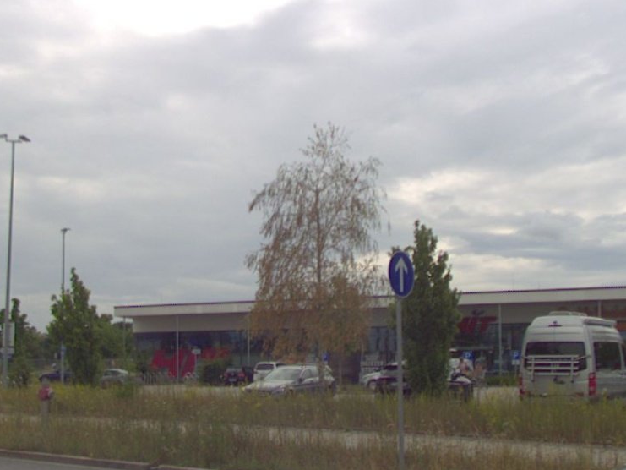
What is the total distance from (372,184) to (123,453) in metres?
10.4

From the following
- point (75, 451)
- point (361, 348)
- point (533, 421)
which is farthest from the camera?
point (361, 348)

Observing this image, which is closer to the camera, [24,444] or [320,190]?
[24,444]

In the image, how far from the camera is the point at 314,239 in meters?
18.9

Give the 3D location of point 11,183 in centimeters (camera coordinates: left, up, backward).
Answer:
(1207, 208, -3314)

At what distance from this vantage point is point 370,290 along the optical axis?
59.3 feet

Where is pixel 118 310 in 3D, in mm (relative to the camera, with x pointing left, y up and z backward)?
(16440, -6132, -70092)

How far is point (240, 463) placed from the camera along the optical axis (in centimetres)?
1061

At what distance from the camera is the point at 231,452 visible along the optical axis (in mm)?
11153

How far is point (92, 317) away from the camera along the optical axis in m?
30.0

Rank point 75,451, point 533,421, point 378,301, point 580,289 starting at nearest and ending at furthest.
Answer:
point 75,451
point 533,421
point 378,301
point 580,289

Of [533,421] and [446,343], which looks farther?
[446,343]

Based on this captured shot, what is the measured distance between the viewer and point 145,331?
243 ft

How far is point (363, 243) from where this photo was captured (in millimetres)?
19237

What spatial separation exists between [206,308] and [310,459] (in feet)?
188

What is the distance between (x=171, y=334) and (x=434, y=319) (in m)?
52.3

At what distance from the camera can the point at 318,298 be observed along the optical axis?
17911 mm

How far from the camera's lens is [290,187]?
1902 cm

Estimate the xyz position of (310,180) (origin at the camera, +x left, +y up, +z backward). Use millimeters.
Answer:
(93, 1149, -19070)

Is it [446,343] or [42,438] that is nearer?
[42,438]

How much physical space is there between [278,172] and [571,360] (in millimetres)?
9270

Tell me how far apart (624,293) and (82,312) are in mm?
40549

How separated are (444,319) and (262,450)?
1183 cm
